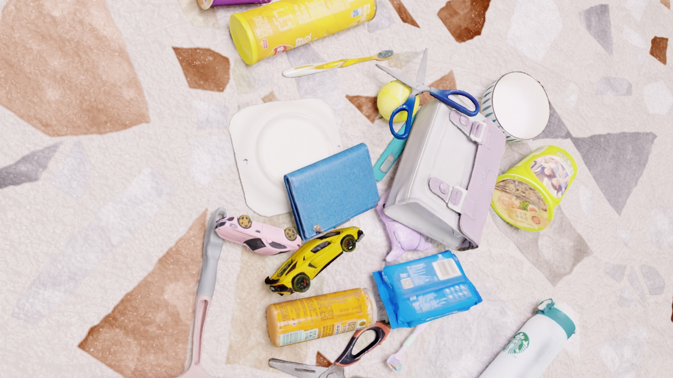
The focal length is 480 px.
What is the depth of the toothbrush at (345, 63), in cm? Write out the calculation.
Edges: (282, 75), (394, 52)
Actual span parallel to the image plane ≈ 17.7 cm
Span in pixels = sqrt((394 - 282)^2 + (75 - 52)^2) = 114 px
Depth = focal length * actual span / span in pixels = 480 * 17.7 / 114 = 74.5 cm
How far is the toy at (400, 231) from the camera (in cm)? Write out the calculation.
Edges: (384, 193), (429, 249)
Actual span parallel to the image plane ≈ 10.9 cm
Span in pixels = sqrt((429 - 384)^2 + (249 - 193)^2) = 72 px
Depth = focal length * actual span / span in pixels = 480 * 10.9 / 72 = 72.7 cm
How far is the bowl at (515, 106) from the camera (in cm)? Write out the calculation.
Edges: (514, 71), (514, 141)
Actual span parallel to the image plane ≈ 11.9 cm
Span in pixels = 141 - 71 = 70 px
Depth = focal length * actual span / span in pixels = 480 * 11.9 / 70 = 81.6 cm
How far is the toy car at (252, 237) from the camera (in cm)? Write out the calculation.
Edges: (215, 224), (300, 247)
Actual span parallel to the image plane ≈ 11.6 cm
Span in pixels = sqrt((300 - 215)^2 + (247 - 224)^2) = 88 px
Depth = focal length * actual span / span in pixels = 480 * 11.6 / 88 = 63.3 cm
